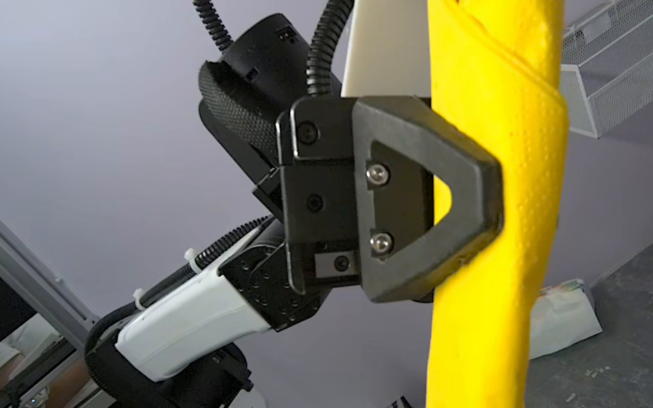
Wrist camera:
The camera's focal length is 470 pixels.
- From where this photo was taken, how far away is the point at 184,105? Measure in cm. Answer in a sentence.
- The point at 184,105 sits 70.2 centimeters from the camera.
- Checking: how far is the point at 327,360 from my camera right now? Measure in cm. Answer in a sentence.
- The point at 327,360 lies at roughly 81.2 centimeters from the camera.
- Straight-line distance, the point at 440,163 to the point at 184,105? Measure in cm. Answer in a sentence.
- The distance from the point at 440,163 to the point at 184,105 is 63.6 centimeters.
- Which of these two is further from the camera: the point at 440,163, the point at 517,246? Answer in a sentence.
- Between the point at 440,163 and the point at 517,246, the one lying at greater depth is the point at 440,163.
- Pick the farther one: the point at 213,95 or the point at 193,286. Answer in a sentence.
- Of the point at 213,95 and the point at 193,286, the more remote from the camera is the point at 193,286.
